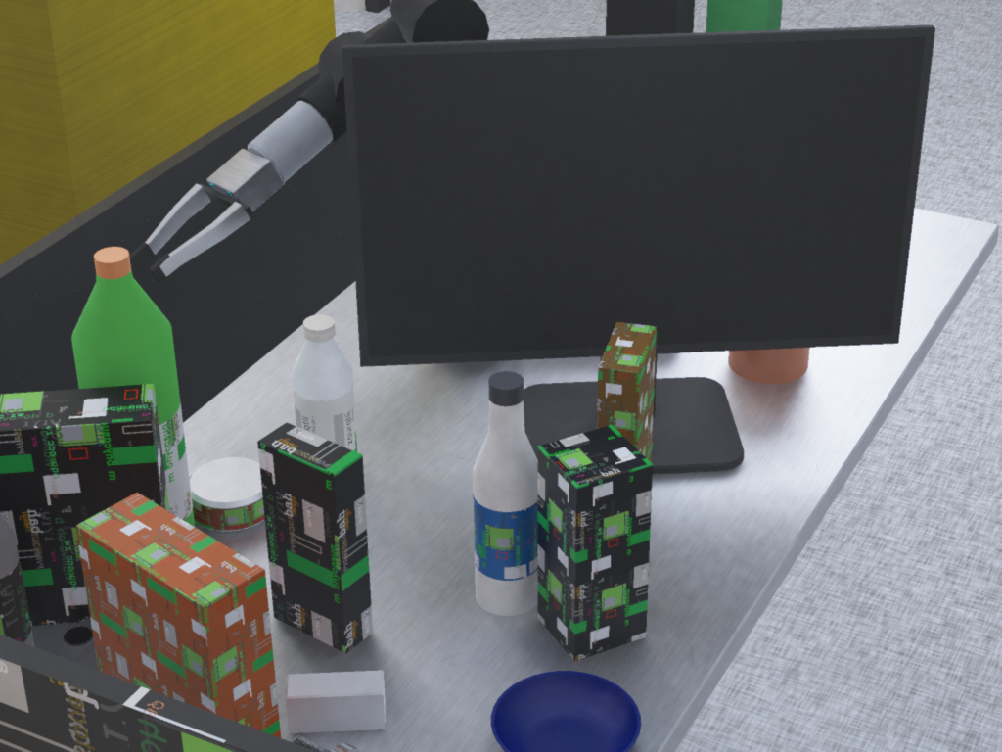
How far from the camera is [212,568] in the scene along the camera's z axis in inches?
55.59

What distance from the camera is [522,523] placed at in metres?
1.64

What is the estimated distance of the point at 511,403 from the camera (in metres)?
1.59

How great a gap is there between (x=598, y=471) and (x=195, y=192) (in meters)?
0.66

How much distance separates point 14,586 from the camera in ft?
5.16

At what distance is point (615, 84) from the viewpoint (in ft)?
5.72

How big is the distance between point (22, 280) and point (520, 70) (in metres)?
0.63

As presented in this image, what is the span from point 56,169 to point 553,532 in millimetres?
1454

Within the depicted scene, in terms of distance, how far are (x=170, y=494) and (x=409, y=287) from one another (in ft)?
1.03

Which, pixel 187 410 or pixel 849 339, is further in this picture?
pixel 187 410

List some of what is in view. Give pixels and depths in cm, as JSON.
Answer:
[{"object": "box", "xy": [593, 540], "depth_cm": 157.6}]

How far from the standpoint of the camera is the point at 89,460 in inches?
63.06

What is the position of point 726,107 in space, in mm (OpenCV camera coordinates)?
(212, -253, 1763)

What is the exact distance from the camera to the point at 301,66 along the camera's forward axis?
328.6 centimetres

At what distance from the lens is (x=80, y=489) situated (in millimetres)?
1615

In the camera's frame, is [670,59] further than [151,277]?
No

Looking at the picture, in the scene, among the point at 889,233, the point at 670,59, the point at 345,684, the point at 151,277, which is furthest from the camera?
the point at 151,277

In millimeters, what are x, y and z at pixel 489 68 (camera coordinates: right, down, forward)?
(-10, -284, 1727)
